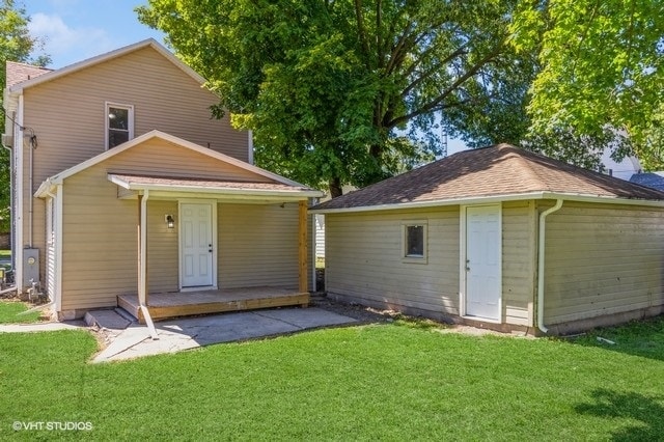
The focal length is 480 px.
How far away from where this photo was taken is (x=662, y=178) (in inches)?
781

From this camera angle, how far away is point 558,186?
26.2 feet

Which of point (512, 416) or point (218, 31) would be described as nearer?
point (512, 416)

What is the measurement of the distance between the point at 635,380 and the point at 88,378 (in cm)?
629

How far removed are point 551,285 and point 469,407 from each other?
3.93 metres

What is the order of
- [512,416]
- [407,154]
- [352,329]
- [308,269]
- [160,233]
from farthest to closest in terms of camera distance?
1. [407,154]
2. [308,269]
3. [160,233]
4. [352,329]
5. [512,416]

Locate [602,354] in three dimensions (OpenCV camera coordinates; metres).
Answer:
(3.75, 1.85, 6.73)

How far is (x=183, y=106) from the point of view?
1362 cm

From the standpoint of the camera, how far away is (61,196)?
30.7 feet

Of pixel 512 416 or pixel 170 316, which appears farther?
pixel 170 316

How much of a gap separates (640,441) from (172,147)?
32.2ft

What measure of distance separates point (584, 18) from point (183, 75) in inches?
396

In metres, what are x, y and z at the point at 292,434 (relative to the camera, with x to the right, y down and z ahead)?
(-0.34, 1.81, 4.11)

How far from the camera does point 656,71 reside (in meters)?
9.21

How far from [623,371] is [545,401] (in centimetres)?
172

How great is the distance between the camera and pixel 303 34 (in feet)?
42.3

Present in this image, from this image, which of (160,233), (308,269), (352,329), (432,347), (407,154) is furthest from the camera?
(407,154)

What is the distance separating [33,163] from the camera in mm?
11492

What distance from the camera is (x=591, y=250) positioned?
336 inches

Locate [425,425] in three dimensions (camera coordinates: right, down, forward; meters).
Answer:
(0.83, 1.82, 4.30)

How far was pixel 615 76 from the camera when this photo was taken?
930 centimetres

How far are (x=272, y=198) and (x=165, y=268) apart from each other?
280 centimetres

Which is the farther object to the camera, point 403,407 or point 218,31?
point 218,31
